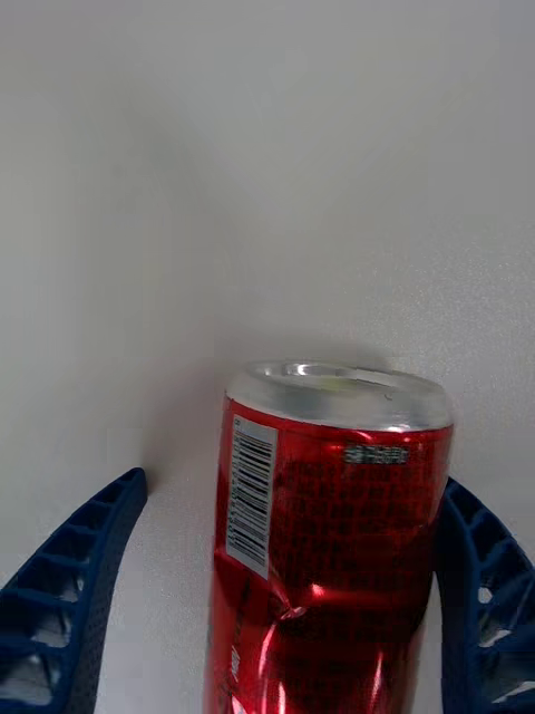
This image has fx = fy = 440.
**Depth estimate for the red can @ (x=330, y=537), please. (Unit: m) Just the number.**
0.083

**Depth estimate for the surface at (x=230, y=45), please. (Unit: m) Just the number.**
0.122

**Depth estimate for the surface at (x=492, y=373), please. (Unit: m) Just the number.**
0.122

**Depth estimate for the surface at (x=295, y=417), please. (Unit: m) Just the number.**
0.083

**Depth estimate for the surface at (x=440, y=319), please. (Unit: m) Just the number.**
0.123

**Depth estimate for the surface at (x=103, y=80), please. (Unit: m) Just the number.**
0.127

